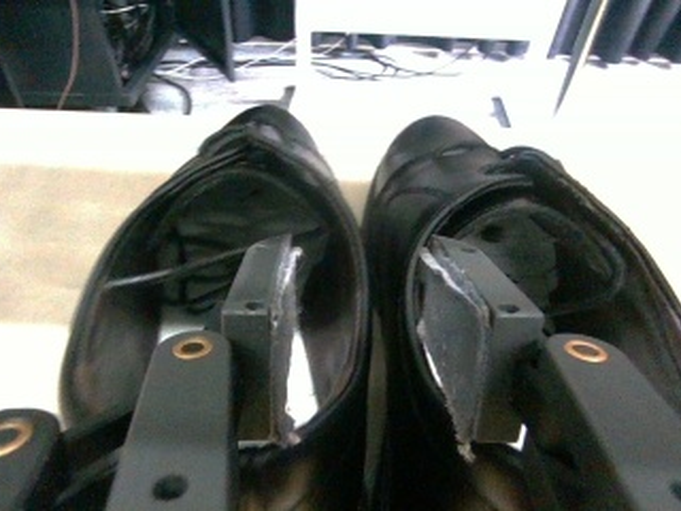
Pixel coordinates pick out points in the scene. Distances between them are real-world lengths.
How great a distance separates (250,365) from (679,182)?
0.366 m

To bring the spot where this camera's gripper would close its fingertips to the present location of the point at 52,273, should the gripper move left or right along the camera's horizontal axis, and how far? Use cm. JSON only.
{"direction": "left", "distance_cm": 15.6}

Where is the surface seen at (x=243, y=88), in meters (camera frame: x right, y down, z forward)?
(-0.335, -0.576, 1.576)

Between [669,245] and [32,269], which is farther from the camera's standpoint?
[669,245]

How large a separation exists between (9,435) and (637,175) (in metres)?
0.383

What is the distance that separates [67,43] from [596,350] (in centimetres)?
138.2

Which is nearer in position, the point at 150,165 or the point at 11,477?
the point at 11,477

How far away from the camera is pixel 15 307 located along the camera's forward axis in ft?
0.722

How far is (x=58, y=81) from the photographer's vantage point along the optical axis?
3.856ft

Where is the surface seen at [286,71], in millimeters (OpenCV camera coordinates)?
(-200, -673, 1680)

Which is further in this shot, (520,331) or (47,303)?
(47,303)

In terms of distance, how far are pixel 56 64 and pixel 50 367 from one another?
1246 millimetres

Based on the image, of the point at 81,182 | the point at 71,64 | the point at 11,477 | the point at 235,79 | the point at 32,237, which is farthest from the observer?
the point at 235,79

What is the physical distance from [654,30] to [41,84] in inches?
83.82

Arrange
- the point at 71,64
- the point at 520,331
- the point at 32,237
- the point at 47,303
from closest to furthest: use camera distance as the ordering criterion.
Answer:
the point at 520,331 → the point at 47,303 → the point at 32,237 → the point at 71,64

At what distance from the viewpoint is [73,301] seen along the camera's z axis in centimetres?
22.5

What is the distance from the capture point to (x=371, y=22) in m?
1.358

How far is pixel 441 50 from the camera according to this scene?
6.161 ft

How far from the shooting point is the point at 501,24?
1372 millimetres

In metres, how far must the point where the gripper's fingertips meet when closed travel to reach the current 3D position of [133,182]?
0.235

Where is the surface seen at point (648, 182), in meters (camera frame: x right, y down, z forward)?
(0.212, -0.051, 0.330)

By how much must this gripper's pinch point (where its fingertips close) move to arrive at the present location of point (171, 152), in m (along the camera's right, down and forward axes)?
(-0.122, -0.080, 0.208)

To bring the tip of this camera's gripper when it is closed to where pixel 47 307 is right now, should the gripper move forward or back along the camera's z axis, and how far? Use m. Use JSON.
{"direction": "forward", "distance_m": 0.109}

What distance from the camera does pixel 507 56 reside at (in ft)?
6.052

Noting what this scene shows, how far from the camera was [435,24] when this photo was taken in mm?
1366

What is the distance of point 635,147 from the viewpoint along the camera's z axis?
1.185 ft

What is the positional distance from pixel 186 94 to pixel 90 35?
0.419 meters
